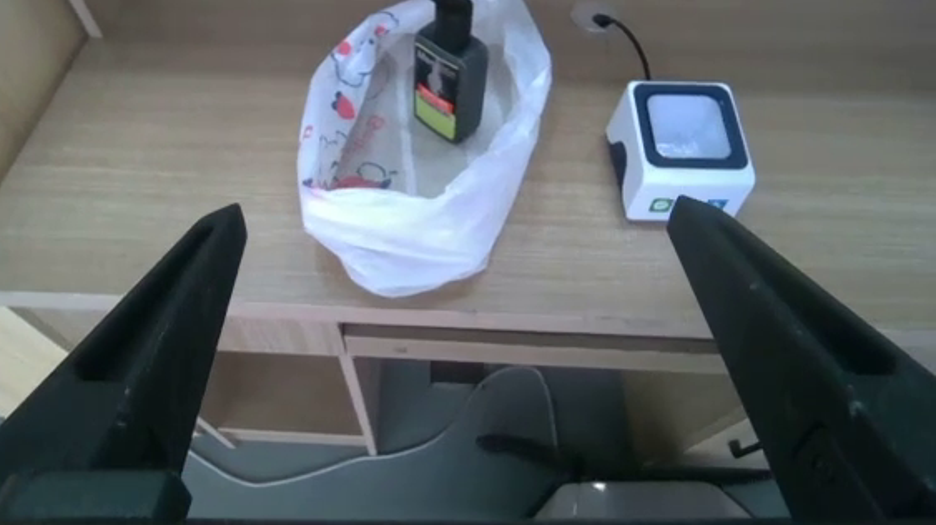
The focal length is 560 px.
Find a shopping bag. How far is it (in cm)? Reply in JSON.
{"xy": [369, 132], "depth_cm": 54.4}
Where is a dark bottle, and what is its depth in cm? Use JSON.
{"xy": [451, 75], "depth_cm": 47.4}
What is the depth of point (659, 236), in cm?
48.3
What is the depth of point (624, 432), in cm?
107.7
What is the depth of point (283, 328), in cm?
51.9
